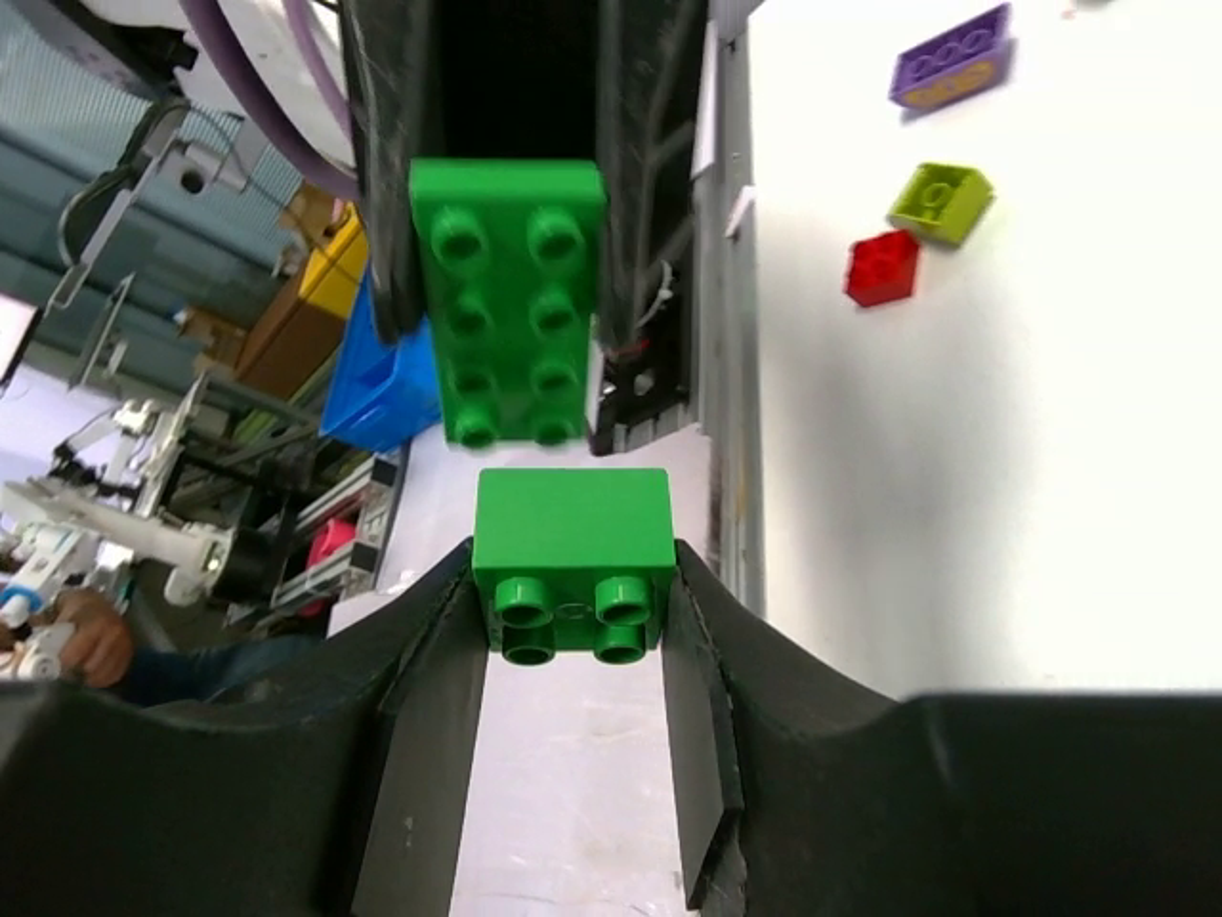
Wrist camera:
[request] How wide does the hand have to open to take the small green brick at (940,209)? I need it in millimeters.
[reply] roughly 41 mm
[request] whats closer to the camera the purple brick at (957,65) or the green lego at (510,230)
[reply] The green lego is closer.
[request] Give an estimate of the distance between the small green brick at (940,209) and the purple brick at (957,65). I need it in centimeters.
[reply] Around 8.5 cm, point to point.
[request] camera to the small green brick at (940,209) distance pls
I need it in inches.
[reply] Roughly 15.0 in.
